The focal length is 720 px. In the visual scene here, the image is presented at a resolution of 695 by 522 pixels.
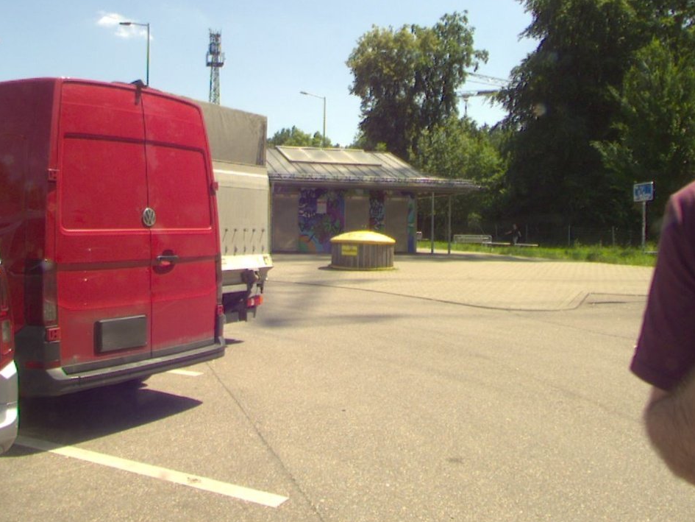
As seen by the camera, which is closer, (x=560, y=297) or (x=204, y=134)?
(x=204, y=134)

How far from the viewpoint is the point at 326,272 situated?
67.9 feet

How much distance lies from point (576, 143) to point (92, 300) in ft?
160

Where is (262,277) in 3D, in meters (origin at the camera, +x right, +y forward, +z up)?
(-1.12, 9.46, -0.21)

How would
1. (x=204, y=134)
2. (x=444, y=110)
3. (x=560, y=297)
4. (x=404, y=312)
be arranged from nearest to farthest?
(x=204, y=134)
(x=404, y=312)
(x=560, y=297)
(x=444, y=110)

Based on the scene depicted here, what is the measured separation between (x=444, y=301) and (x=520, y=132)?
144 feet

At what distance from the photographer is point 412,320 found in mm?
11792

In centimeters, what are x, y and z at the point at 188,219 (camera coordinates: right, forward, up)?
(-129, 579, 32)

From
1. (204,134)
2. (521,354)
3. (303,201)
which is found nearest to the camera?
(204,134)

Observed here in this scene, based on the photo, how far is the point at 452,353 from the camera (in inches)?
350

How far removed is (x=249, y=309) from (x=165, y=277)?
383 centimetres

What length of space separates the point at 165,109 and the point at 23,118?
3.73 ft

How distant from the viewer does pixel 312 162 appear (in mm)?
30236

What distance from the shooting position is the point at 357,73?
62983 millimetres

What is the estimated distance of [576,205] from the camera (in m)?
50.5

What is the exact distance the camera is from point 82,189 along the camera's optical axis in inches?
192

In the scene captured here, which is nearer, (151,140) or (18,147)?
(18,147)

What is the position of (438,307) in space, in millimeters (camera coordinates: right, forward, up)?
(1659, 13659, -810)

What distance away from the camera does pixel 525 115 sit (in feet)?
185

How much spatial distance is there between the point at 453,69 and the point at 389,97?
245 inches

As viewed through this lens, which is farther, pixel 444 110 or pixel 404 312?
pixel 444 110

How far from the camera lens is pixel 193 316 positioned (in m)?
5.83

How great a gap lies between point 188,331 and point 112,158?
1.49m
